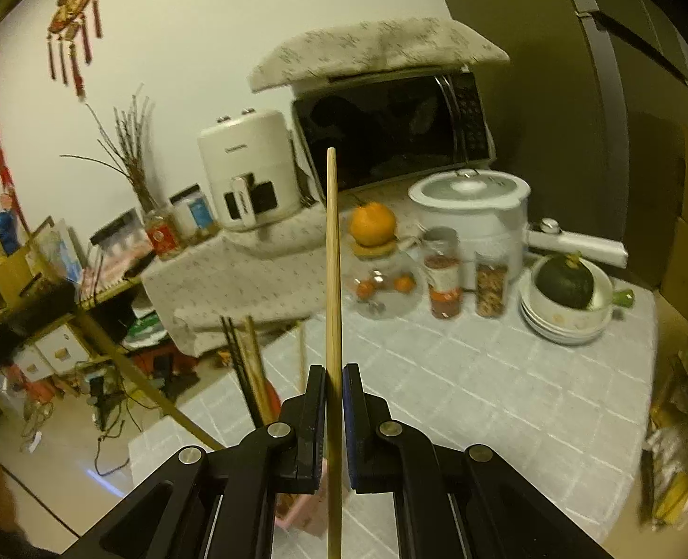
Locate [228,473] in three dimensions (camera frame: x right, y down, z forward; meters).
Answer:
(-0.031, 0.052, 0.061)

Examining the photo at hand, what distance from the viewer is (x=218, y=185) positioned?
66.2 cm

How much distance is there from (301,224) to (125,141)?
71.9 centimetres

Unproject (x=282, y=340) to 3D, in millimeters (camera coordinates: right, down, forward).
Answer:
(-118, 118, 543)

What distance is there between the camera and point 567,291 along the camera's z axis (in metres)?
0.322

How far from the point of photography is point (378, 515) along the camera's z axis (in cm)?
23.8

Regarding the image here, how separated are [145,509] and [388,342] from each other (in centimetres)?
45.1

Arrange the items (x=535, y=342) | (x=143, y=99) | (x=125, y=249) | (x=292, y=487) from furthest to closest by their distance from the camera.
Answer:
(x=125, y=249)
(x=143, y=99)
(x=535, y=342)
(x=292, y=487)

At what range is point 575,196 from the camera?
547 mm

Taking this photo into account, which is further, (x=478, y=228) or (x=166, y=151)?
(x=166, y=151)

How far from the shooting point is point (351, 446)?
0.074m

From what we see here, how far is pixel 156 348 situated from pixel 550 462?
3.655ft

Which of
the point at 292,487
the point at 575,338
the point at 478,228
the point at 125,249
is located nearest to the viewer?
the point at 292,487

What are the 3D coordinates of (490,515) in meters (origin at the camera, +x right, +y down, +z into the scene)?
(0.033, 0.050, 0.041)

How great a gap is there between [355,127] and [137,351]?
1017 millimetres

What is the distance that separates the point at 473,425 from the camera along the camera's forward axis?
0.303m

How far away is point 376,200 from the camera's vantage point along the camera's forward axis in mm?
705

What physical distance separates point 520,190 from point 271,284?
0.632 m

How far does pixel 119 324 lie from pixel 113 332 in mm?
45

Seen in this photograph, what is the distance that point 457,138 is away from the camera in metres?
0.603

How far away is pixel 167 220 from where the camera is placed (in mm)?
676

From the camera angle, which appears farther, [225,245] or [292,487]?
[225,245]

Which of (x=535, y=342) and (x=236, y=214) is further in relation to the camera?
(x=236, y=214)
